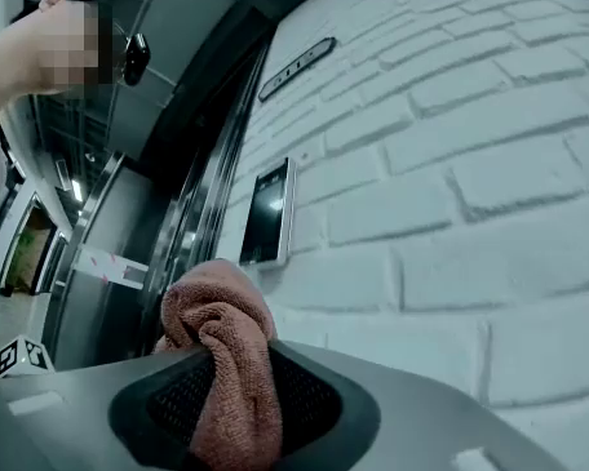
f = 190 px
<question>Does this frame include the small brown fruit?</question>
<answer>nope</answer>
<question>Any cloth in view?</question>
<answer>yep</answer>
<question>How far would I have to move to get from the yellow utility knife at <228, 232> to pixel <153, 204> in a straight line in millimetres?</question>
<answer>I'd need a view that shows the yellow utility knife, and this one doesn't.</answer>
<question>How much distance separates the camera from pixel <379, 263> in millimetres?</question>
<answer>Looking through the camera, pixel <379, 263> is about 169 millimetres away.</answer>
